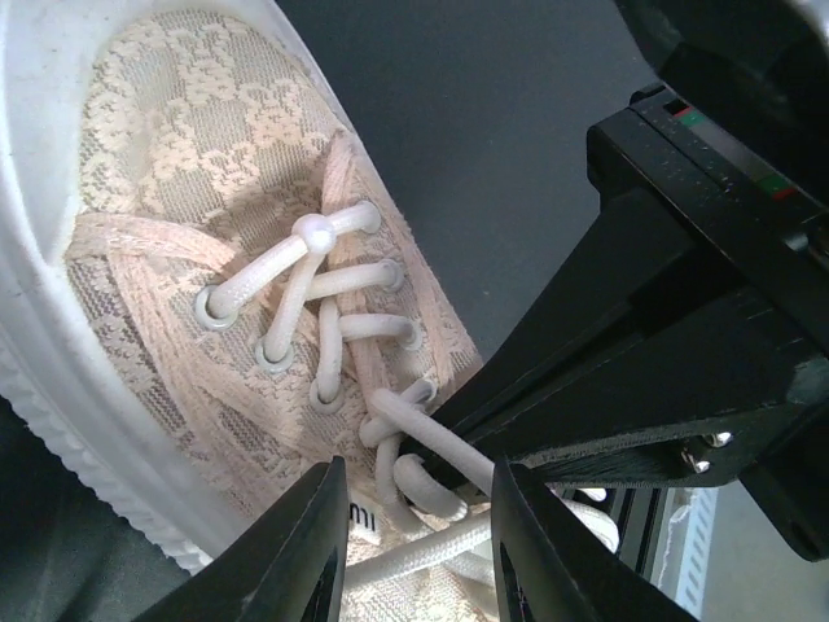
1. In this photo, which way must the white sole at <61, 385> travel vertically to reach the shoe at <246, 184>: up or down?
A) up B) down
A
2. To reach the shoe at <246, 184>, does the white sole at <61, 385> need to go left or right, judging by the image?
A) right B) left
A
